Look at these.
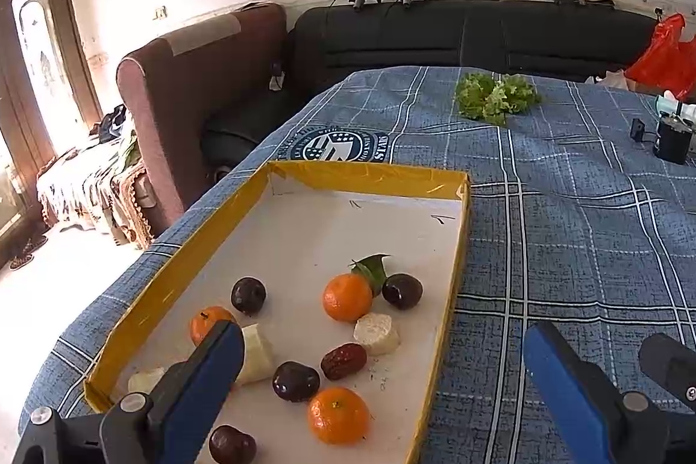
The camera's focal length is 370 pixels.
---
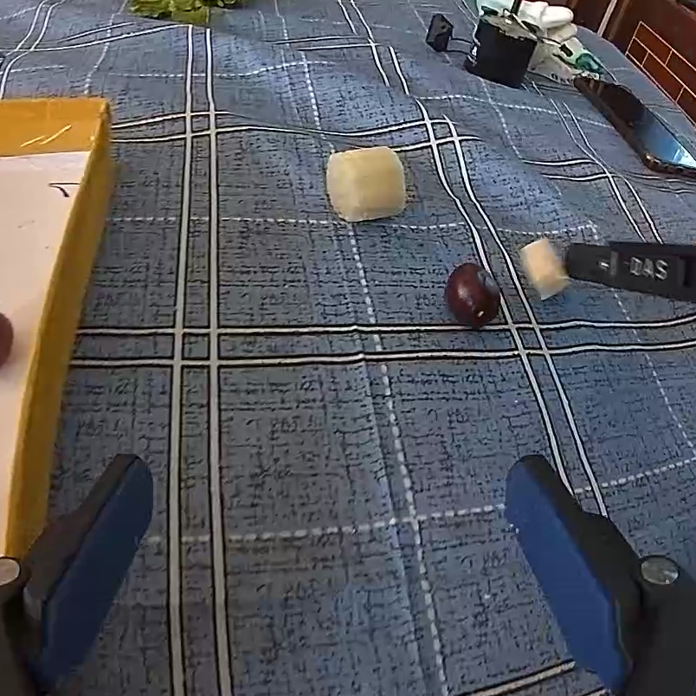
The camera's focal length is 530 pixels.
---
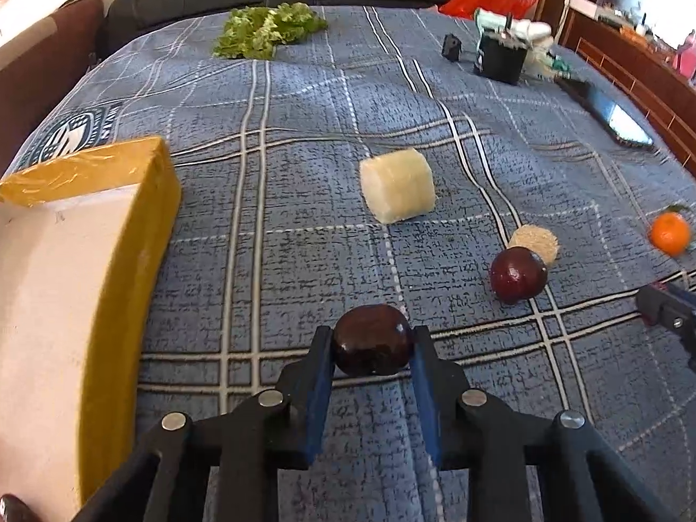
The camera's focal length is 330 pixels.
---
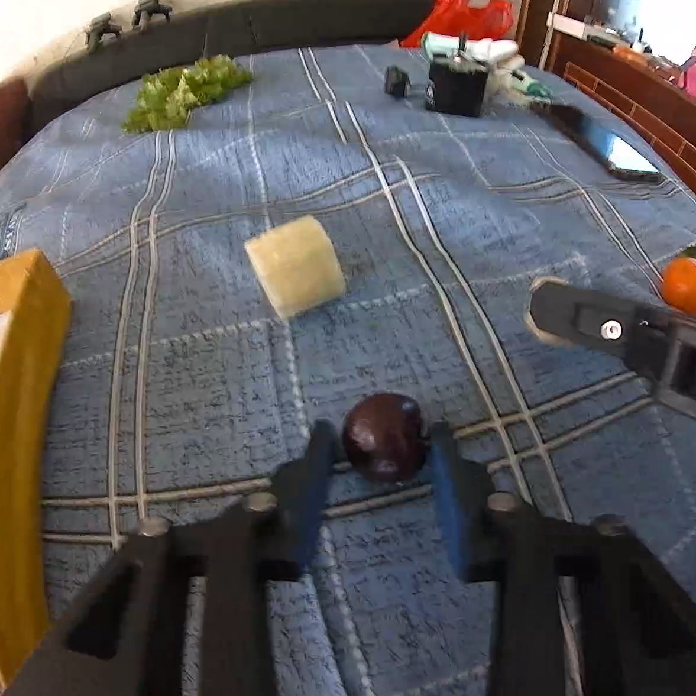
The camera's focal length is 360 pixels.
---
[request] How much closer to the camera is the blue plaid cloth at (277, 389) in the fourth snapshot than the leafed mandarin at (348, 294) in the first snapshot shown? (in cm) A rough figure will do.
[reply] 12 cm
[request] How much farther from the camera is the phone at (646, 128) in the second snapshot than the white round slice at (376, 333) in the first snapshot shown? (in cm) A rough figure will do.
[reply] 18 cm
